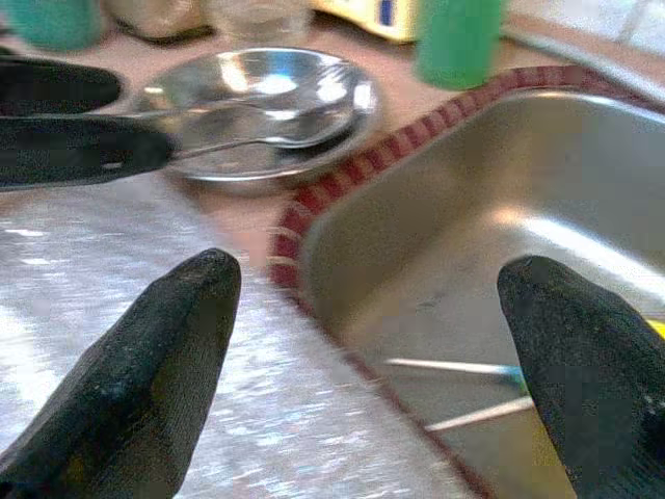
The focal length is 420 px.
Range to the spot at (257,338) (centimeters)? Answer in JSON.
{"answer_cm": 15.8}
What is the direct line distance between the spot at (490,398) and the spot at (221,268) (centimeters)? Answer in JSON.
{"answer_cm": 29.5}
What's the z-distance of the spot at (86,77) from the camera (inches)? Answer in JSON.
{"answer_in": 6.5}
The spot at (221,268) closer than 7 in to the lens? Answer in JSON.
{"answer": true}
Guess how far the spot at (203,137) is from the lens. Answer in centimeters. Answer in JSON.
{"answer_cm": 27.6}
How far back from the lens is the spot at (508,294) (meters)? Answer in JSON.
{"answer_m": 0.097}
